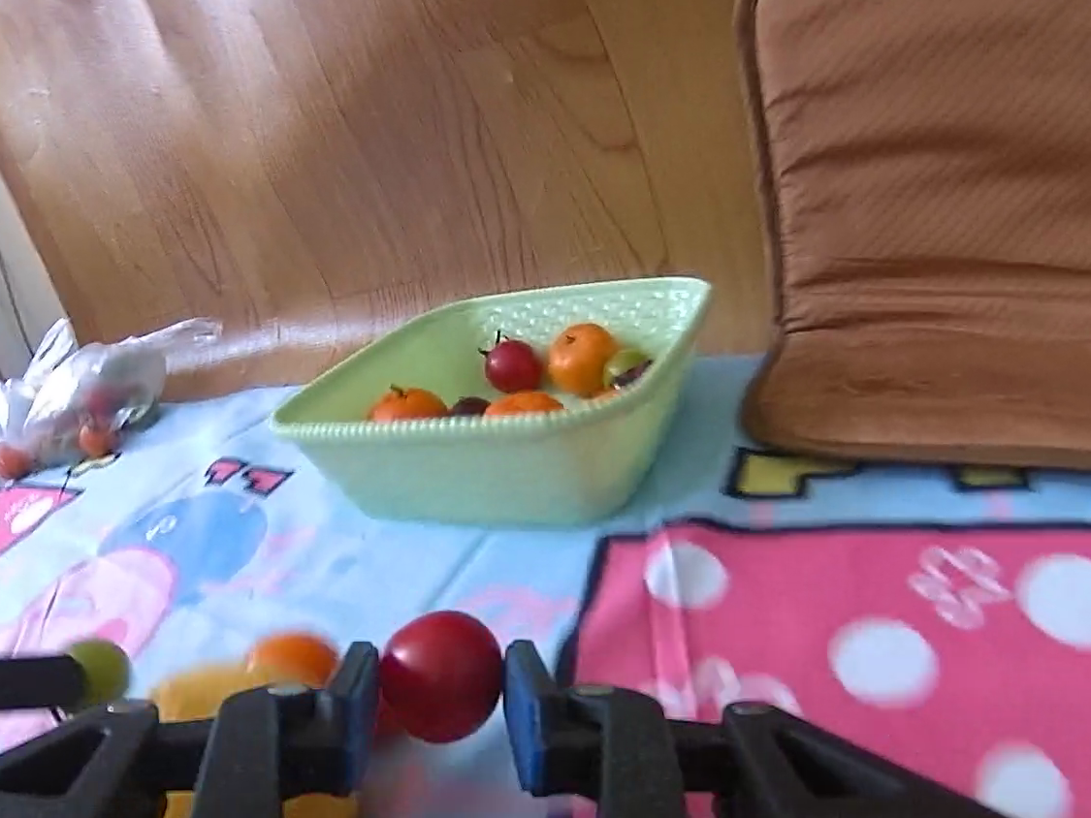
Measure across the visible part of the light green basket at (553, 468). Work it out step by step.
Real size ≈ 16.0 cm
Edge pixels: (280, 435), (678, 395)
Size in pixels = sqrt((678 - 280)^2 + (435 - 395)^2) = 400 px
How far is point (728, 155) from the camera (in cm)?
35.2
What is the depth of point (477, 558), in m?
0.271
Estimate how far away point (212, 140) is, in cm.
50.9
